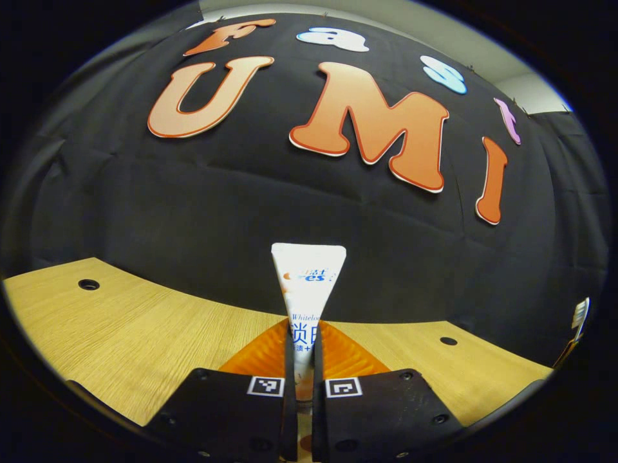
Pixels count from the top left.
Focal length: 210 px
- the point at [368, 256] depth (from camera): 451 millimetres
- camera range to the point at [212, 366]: 220 millimetres
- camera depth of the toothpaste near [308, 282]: 121 millimetres
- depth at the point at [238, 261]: 421 millimetres
